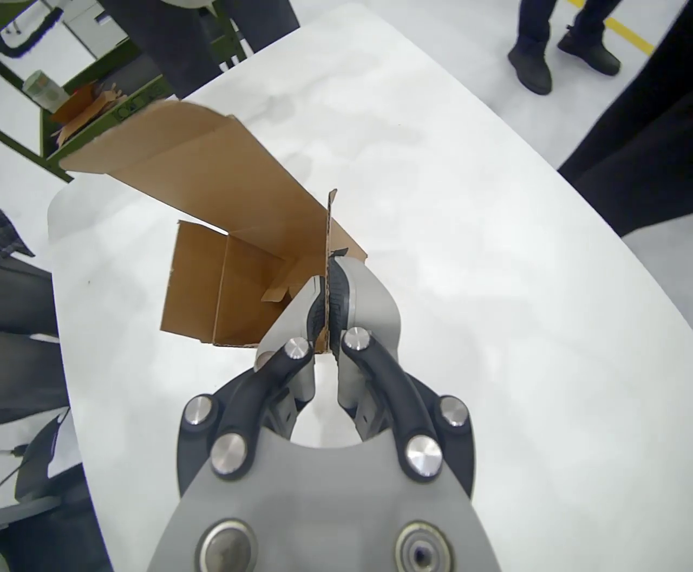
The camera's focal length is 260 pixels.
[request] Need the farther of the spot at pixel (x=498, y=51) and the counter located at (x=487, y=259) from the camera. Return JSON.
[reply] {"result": "spot at pixel (x=498, y=51)"}
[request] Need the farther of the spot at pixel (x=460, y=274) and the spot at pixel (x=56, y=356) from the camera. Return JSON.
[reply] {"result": "spot at pixel (x=56, y=356)"}
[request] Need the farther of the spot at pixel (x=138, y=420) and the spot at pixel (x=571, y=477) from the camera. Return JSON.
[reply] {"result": "spot at pixel (x=138, y=420)"}
